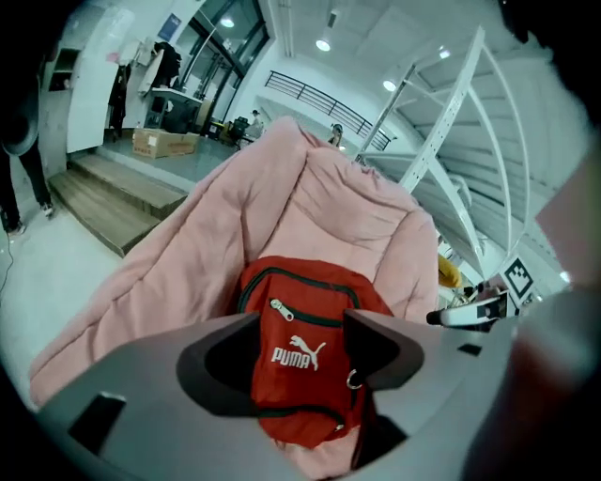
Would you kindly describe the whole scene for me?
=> A gripper is held close to a red Puma bag, with a padded pink item of fabric behind it. Beyond that is a bright indoor space with wooden steps, a cardboard box, large windows and a white metal frame. Part of a person in dark trousers can be seen at the left edge.
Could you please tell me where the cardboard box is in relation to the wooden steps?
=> Next to the steps, near their top.
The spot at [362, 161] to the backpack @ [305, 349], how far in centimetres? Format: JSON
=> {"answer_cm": 102.5}
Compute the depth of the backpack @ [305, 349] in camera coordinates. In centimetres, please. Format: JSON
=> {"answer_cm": 19.2}
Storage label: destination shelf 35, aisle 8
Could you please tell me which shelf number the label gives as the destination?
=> The label gives shelf 35 as the destination.
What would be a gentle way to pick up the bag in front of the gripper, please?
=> Grip its fabric sides gently, avoiding the zips.
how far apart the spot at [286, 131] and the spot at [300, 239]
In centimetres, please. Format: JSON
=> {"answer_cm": 28.3}
